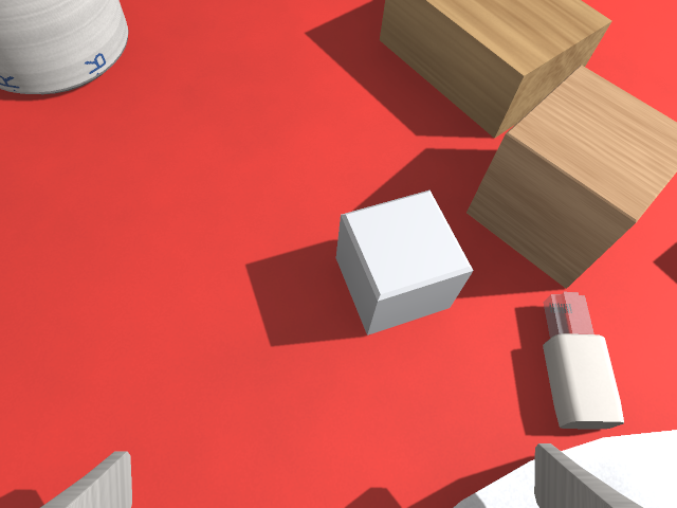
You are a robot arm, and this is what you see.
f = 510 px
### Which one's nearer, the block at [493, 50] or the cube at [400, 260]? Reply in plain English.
The cube is closest.

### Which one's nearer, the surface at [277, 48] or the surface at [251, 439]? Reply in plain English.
The surface at [251, 439] is closest.

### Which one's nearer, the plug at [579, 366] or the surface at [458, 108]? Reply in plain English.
The plug at [579, 366] is closest.

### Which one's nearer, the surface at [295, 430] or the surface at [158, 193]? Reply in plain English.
The surface at [295, 430] is closest.

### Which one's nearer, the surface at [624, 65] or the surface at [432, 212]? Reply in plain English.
The surface at [432, 212] is closest.

